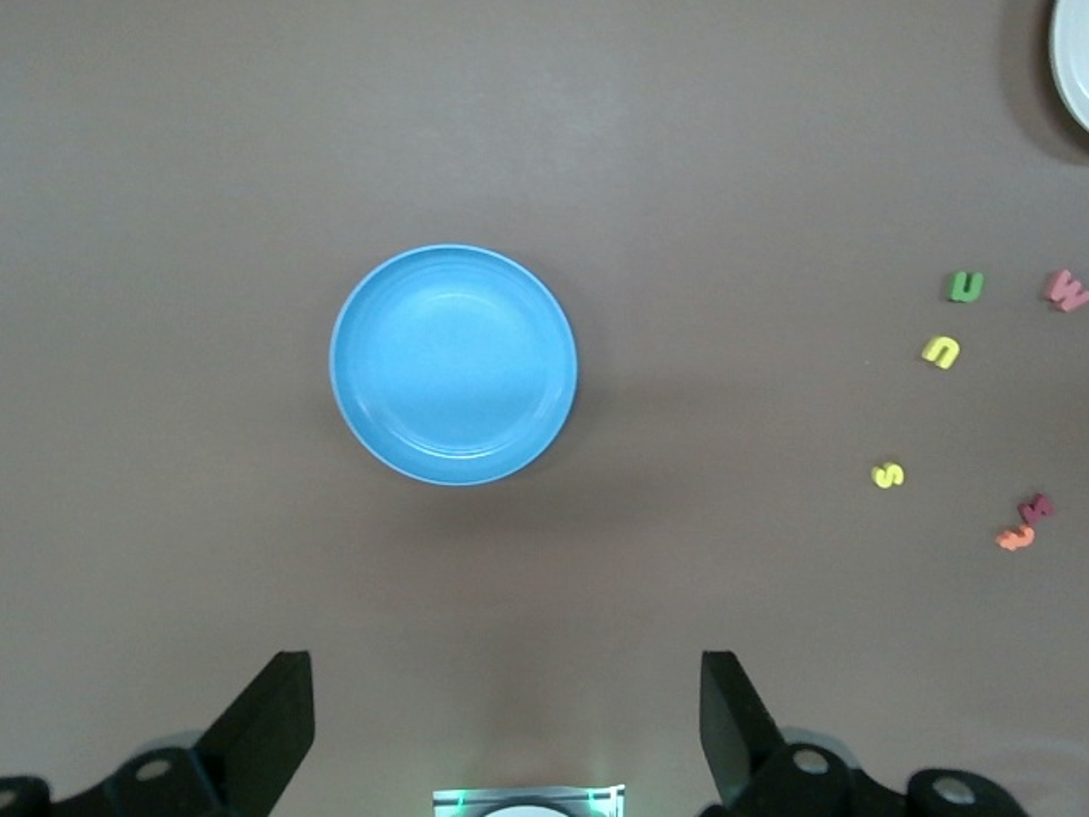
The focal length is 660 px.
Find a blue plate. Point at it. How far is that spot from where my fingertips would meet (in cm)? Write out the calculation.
Where the fingertips would meet: at (508, 665), depth ≈ 16.4 cm
Blue plate: at (451, 353), depth ≈ 54.0 cm
Ahead = object depth − fingertip depth = 54.0 − 16.4 = 37.6 cm
Right of the fingertips ≈ -7.0 cm
Down from the fingertips ≈ -11.4 cm
Straight-line distance = √(ahead² + right² + down²) = √(37.6² + (-7.0)² + (-11.4)²) = 39.9 cm
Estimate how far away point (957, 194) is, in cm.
53.0
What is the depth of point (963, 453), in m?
0.587
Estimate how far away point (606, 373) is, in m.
0.557
